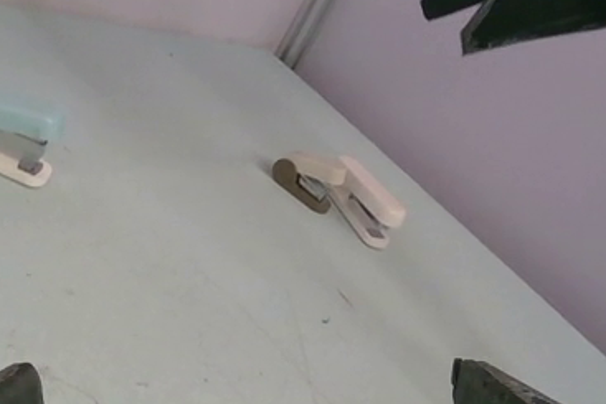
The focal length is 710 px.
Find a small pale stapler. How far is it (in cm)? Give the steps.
Pixel: (326, 180)
Edges: (291, 154), (393, 227)
Size in pixels = √((393 - 291)² + (227 - 154)²) = 125 px
Actual size ≈ 11.8 cm
Distance = focal length · actual size / size in pixels = 710 · 11.8 / 125 = 67.0 cm
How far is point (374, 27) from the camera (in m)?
0.935
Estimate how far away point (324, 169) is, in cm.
66.4
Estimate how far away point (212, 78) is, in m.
0.805
